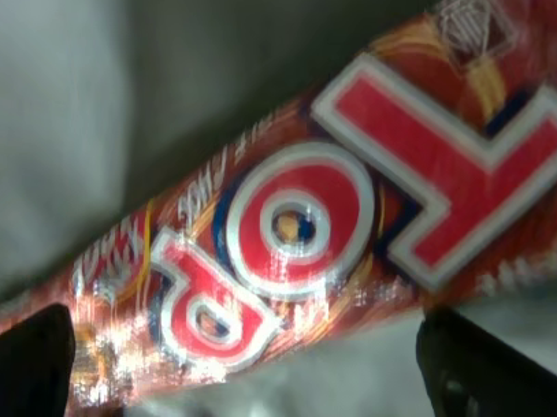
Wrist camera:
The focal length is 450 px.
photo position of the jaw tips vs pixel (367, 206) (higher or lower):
Lower.
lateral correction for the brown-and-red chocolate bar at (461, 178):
Right.
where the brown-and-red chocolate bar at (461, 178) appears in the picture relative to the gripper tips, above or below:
Above.
